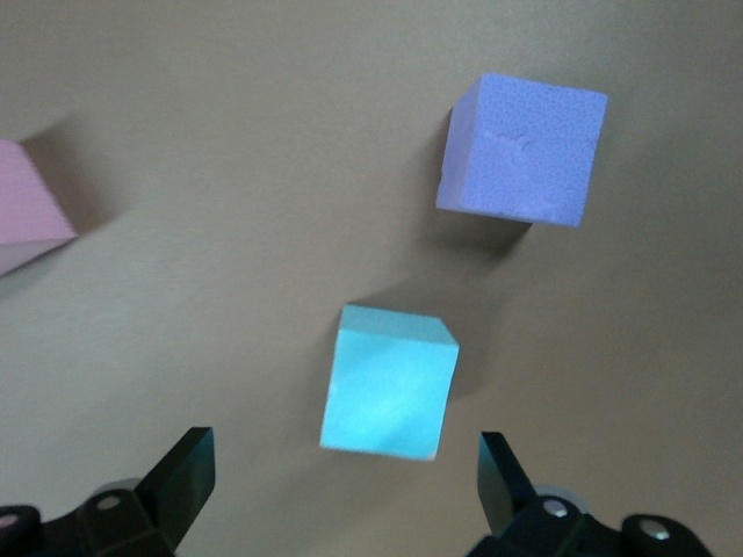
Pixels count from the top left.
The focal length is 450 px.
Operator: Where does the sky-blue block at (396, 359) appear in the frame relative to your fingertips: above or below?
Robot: Above.
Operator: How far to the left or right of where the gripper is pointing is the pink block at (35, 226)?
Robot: 16.5 centimeters to the left.
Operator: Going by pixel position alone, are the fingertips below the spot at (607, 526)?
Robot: No.
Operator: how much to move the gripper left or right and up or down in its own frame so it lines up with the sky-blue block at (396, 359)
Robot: 2.0 centimeters to the right / 2.2 centimeters up.
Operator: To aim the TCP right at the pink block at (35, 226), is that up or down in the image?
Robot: Up.
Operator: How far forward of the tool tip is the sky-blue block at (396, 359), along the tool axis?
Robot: 5.2 centimeters.
